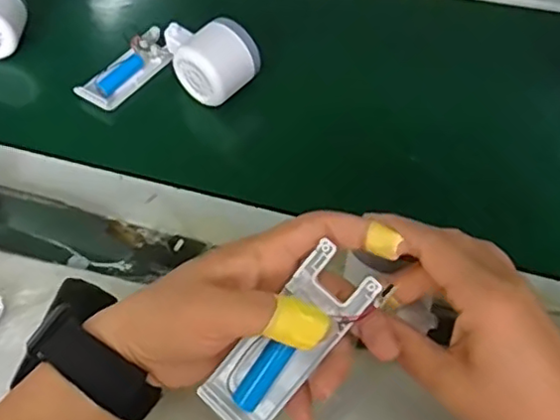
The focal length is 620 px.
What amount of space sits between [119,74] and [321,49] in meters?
0.212

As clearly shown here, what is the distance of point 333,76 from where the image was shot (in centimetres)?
65.2

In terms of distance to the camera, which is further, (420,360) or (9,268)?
(9,268)

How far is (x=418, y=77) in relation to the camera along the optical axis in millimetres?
638

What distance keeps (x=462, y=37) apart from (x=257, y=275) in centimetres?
42.4

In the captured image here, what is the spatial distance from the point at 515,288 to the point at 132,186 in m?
0.312

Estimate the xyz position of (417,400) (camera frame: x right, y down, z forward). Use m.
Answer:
(0.082, 0.114, 0.369)

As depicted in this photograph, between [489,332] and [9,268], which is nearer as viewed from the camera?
[489,332]

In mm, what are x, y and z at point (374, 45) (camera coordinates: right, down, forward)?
(99, -171, 647)

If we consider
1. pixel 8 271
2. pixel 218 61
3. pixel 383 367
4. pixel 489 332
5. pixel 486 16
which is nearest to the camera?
pixel 489 332

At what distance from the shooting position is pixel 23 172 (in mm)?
505

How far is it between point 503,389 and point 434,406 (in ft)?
0.311

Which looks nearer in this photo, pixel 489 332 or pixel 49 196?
pixel 489 332

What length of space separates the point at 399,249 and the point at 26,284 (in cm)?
27.4

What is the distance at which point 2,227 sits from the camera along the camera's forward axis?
484 millimetres

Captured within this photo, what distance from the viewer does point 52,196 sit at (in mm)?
490

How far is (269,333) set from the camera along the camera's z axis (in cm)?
28.9

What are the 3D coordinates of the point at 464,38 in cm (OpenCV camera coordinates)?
(18.5, -17.2, 62.3)

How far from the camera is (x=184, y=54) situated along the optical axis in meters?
0.519

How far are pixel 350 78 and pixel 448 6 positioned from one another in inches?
4.73

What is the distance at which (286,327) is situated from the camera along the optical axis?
0.948 ft

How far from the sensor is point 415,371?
0.308 m

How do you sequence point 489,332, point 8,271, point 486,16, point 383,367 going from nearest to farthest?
point 489,332
point 383,367
point 8,271
point 486,16
